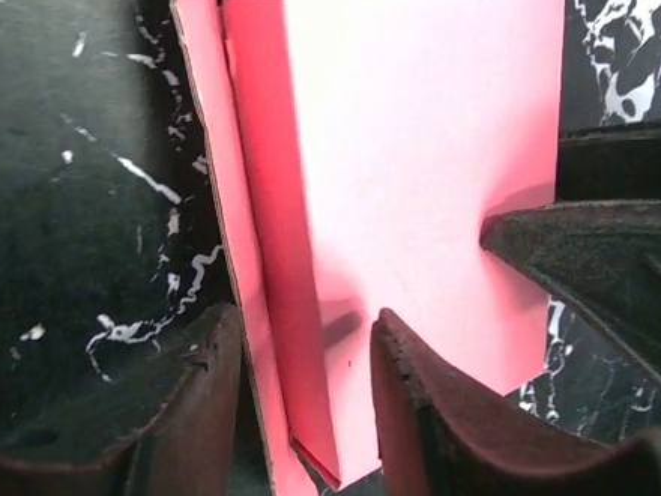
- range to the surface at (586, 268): 16 cm
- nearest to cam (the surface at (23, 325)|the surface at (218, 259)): the surface at (23, 325)
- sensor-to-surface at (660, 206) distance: 15 cm
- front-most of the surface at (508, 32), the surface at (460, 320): the surface at (508, 32)
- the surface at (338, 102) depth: 13 cm
